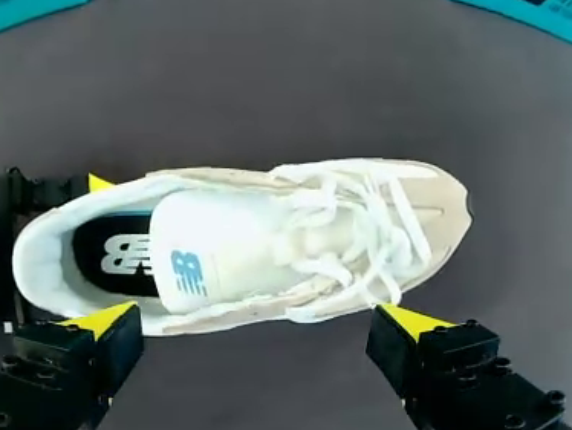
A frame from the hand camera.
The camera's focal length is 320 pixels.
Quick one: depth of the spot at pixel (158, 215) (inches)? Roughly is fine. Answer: Estimated at 6 in.
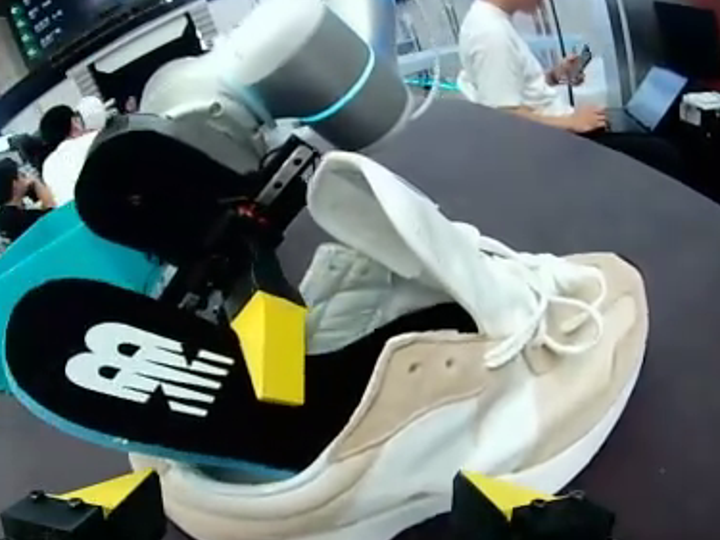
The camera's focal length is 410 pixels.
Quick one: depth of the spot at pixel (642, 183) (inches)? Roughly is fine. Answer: Estimated at 16 in.
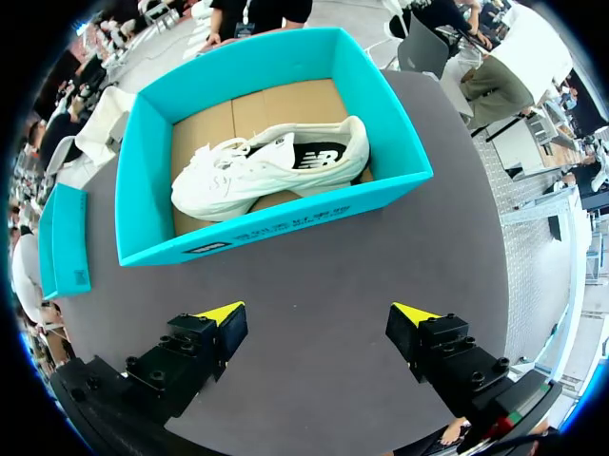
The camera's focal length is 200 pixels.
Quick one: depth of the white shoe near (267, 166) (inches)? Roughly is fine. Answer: Estimated at 8 in.
